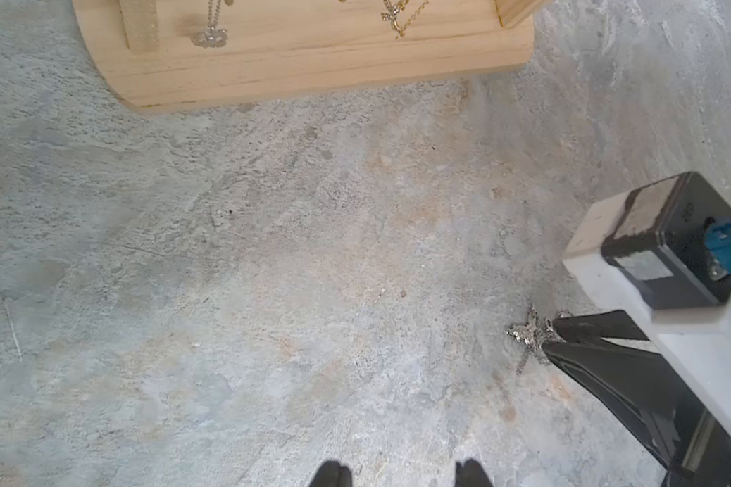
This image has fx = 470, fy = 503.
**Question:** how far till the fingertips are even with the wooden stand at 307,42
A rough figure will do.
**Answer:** 19 centimetres

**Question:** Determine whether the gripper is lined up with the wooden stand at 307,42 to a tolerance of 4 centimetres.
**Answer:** Nope

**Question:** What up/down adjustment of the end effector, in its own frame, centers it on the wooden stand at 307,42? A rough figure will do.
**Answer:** Up by 5 centimetres

